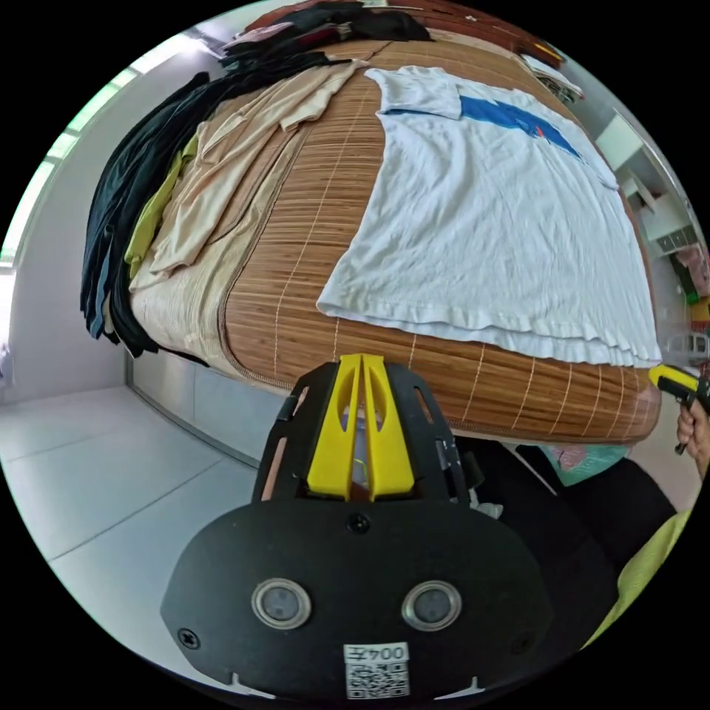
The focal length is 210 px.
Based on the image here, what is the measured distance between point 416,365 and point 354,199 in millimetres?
221

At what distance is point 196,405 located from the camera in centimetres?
98.7

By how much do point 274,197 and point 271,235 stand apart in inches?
3.12

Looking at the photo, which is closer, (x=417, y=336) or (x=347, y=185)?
(x=417, y=336)

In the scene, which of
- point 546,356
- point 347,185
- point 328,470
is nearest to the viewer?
point 328,470

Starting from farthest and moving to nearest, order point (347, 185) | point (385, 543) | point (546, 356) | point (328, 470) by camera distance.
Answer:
point (347, 185) > point (546, 356) > point (328, 470) > point (385, 543)

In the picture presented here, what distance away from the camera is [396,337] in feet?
0.609

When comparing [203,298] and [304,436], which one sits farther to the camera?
[203,298]

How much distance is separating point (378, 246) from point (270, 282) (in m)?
0.125

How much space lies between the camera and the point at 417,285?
188mm

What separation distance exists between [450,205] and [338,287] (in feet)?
0.589

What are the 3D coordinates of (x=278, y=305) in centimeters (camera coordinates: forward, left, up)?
(20.4, 8.4, 5.9)

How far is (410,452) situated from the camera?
7.0cm

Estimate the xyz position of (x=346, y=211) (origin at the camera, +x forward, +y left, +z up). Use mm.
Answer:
(220, 15, 187)

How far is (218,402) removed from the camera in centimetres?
95.6

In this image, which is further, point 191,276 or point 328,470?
point 191,276

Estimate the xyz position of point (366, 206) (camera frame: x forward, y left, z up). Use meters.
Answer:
(0.217, -0.010, 0.192)

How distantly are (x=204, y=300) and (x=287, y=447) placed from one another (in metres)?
0.254

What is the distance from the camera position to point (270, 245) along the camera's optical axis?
0.746 ft

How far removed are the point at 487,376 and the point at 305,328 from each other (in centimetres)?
18.0

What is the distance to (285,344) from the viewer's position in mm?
201

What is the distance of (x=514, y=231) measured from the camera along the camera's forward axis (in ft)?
0.615

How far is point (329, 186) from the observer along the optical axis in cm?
22.4
